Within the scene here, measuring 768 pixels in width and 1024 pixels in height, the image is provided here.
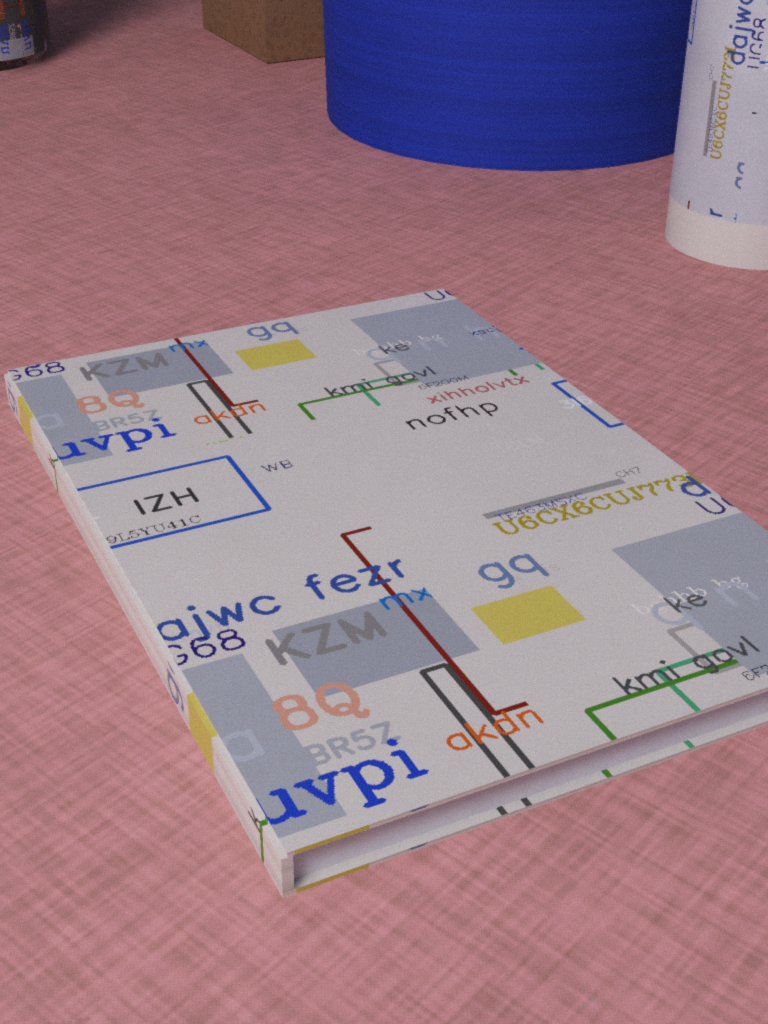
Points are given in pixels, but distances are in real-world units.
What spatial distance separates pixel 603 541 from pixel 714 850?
0.080 meters

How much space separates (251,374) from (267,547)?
82 millimetres

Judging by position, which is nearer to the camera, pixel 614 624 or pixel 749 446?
pixel 614 624

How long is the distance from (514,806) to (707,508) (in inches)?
3.81

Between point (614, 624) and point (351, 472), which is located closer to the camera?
point (614, 624)

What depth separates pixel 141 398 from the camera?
0.343 meters

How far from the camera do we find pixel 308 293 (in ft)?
1.393

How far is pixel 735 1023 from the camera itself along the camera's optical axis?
19.8 centimetres

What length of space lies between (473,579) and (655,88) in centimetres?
31.4

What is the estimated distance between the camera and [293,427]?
331 mm

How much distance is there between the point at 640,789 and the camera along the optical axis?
239 mm

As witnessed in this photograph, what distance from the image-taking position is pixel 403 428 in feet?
1.085

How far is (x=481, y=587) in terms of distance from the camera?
0.274m

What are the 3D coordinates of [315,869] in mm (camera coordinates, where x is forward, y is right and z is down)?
(221, -11, 57)

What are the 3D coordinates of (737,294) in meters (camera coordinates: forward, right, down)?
(0.426, 0.110, -0.067)

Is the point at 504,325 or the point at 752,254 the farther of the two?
the point at 752,254

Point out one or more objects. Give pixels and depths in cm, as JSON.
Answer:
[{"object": "book", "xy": [401, 572], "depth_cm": 27.9}]

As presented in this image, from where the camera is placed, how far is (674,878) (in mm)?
222
